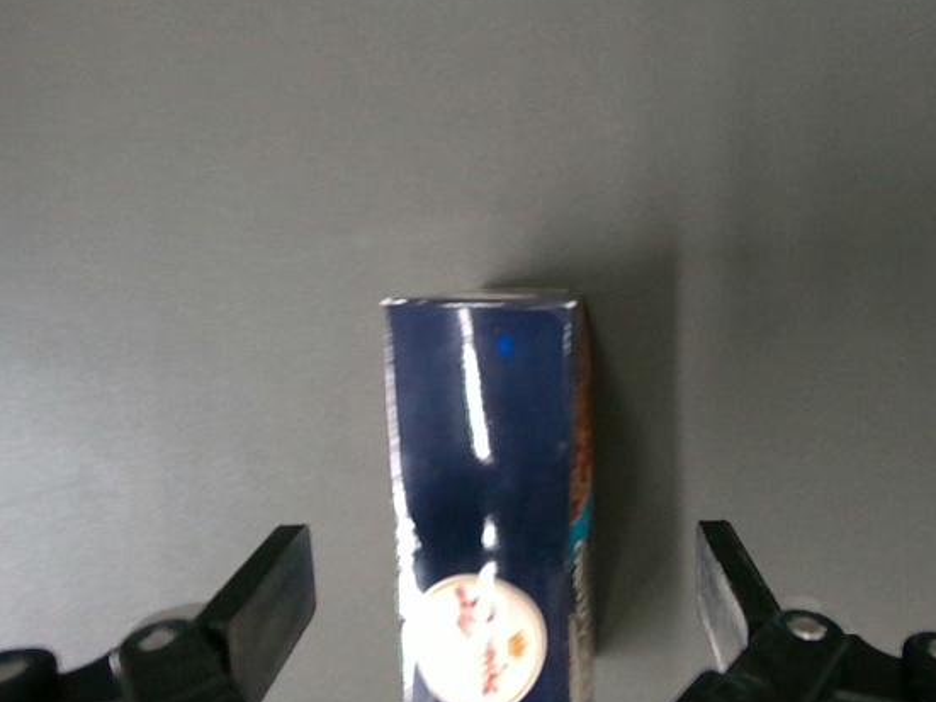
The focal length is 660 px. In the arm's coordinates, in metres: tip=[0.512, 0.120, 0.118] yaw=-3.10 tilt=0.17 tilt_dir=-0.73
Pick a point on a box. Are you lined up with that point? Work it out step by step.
Box: pixel (486, 369)
Going straight down, the gripper lands at: (512, 494)
Error right in the picture: about -0.007 m
Error up in the picture: about 0.035 m
Picture right, in the arm's axes = (cos(yaw), sin(yaw)) = (cos(-3.10), sin(-3.10)) = (-0.999, -0.042)
Picture up, in the arm's axes = (-sin(yaw), cos(yaw)) = (0.042, -0.999)
Move = error right * picture right + error up * picture up = -0.007 * (-0.999, -0.042) + 0.035 * (0.042, -0.999) = (0.008, -0.035) m
New position = tip + move = (0.512, 0.120) + (0.008, -0.035) = (0.520, 0.085) m
Distance to move = sqrt(0.008^2 + (-0.035)^2) = 0.036 m
Lined up (within 0.02 m)? 0.036 >= 0.02, so no
